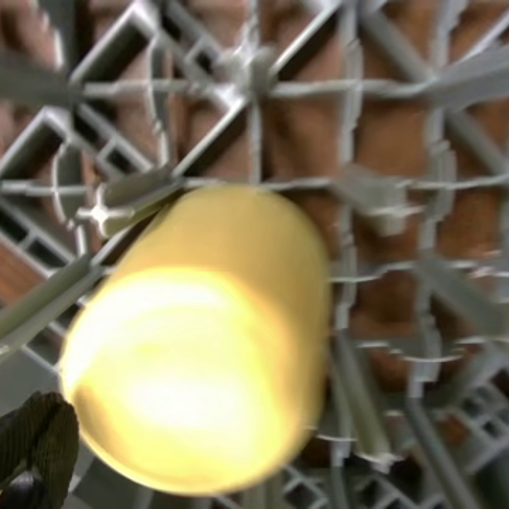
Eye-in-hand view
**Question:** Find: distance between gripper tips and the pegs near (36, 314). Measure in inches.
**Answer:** 3.8 inches.

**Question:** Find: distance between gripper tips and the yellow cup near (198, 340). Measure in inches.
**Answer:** 1.0 inches.

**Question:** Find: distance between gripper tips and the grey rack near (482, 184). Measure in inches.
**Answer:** 5.8 inches.

